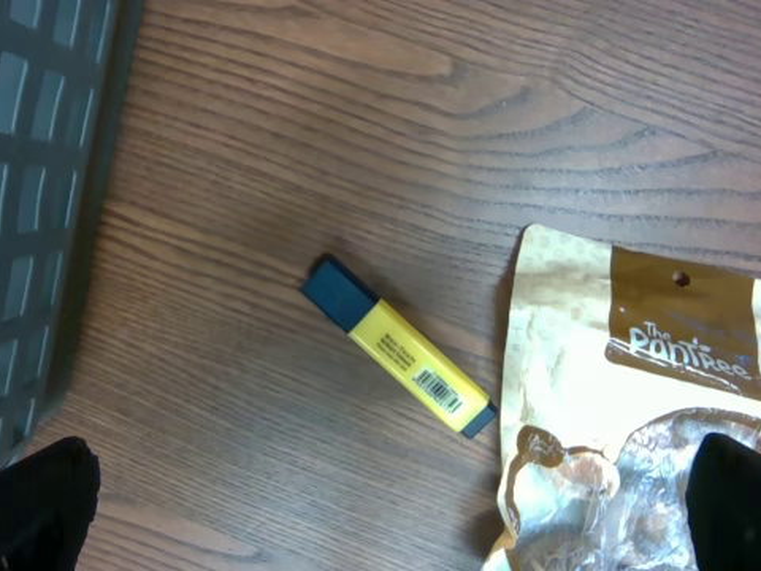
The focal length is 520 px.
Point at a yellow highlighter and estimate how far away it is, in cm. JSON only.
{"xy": [344, 298], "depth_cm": 25.1}
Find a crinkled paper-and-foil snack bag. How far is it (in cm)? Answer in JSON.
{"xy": [669, 351], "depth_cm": 22.4}
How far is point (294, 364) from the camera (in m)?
0.276
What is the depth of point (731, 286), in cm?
24.5
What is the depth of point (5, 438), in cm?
22.5
